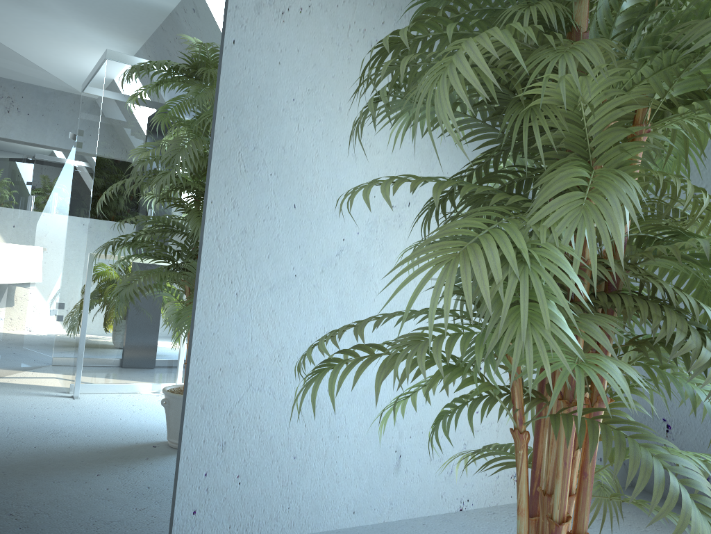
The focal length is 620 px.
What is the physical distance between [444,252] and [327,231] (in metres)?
1.28

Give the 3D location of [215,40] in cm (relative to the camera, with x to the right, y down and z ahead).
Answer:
(-42, -68, 185)

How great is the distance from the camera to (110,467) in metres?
1.74

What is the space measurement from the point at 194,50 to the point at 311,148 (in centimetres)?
46

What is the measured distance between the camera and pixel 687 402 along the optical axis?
2.43 metres

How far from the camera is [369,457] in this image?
7.16 feet

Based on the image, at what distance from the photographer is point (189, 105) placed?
5.97 ft

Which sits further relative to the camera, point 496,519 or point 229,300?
point 496,519

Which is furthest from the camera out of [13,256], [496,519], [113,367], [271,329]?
[496,519]

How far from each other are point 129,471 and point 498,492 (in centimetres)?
149

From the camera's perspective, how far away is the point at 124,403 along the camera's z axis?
1752mm

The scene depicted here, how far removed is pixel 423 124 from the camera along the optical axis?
1.54 m

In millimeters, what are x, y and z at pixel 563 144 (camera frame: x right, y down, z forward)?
(352, -206, 1041)

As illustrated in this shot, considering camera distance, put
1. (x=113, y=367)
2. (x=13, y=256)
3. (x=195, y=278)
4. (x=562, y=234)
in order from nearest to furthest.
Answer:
(x=562, y=234) → (x=13, y=256) → (x=113, y=367) → (x=195, y=278)

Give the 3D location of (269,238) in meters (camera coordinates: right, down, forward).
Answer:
(-0.27, -0.09, 1.95)

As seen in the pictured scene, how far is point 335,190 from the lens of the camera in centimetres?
207

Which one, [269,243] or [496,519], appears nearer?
[269,243]

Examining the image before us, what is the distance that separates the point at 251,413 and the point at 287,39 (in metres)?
1.19

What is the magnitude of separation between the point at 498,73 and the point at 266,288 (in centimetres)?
119

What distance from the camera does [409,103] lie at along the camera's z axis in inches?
47.2

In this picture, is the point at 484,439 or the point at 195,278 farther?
the point at 484,439

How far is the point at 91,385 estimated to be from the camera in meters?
1.71

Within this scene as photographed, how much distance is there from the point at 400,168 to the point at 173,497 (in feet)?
4.29
